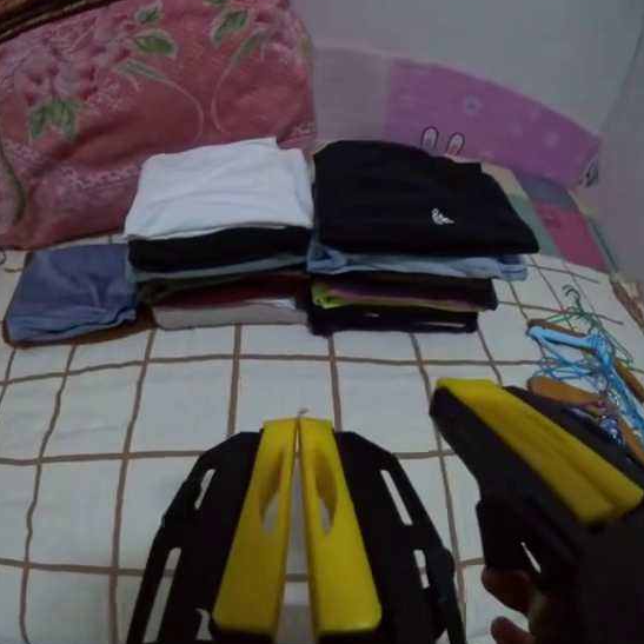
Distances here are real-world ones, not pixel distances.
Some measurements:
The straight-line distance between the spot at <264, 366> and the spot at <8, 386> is 83 cm.
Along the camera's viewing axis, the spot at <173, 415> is 77 cm out.
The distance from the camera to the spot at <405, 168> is 90 cm.
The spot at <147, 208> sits 72 cm from the camera.
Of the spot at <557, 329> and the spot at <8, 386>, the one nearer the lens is the spot at <8, 386>.
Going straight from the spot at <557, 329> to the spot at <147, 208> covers 153 cm.
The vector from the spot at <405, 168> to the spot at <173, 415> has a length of 91 cm.
